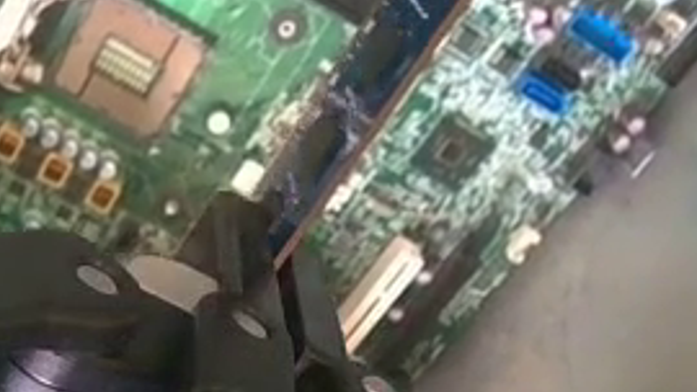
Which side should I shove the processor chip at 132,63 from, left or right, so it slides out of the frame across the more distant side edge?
Left
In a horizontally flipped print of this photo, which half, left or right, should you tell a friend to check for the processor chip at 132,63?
Right
